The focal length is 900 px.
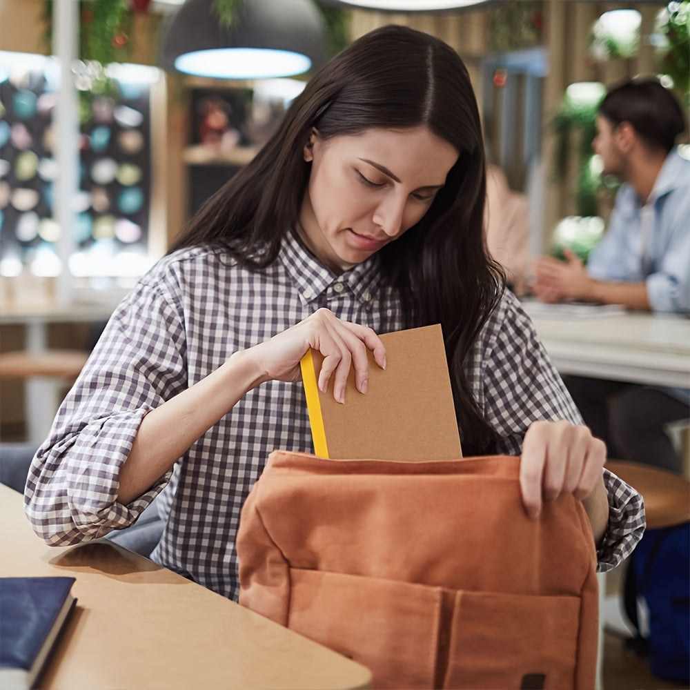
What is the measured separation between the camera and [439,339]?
95 cm

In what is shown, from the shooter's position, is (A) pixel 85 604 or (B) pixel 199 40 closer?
(A) pixel 85 604

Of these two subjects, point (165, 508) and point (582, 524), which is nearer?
point (582, 524)

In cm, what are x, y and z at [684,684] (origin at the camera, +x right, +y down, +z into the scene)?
(88, 88, 232)

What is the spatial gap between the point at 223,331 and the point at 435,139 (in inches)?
14.8

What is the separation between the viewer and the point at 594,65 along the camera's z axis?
556cm

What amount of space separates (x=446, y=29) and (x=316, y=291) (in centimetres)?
530

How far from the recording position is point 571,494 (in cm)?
78

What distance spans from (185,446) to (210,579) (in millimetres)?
260

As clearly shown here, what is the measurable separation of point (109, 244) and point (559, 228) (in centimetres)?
294

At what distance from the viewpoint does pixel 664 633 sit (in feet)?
7.66

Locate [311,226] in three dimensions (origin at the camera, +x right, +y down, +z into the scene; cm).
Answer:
(-5, -17, 131)

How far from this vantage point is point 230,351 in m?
1.20

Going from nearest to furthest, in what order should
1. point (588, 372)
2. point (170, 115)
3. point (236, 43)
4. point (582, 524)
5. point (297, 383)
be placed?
point (582, 524)
point (297, 383)
point (588, 372)
point (236, 43)
point (170, 115)

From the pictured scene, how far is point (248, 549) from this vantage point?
2.54 ft

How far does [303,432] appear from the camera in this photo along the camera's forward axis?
1.20m

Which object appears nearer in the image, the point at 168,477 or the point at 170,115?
the point at 168,477

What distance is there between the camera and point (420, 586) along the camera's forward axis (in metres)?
0.72

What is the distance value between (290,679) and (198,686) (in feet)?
0.22

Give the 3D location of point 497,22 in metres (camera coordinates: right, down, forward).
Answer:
(0.80, -1.70, 4.76)

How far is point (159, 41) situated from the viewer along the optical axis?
3.77 meters

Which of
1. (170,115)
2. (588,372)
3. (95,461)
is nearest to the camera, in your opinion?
(95,461)

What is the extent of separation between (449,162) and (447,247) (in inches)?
5.8
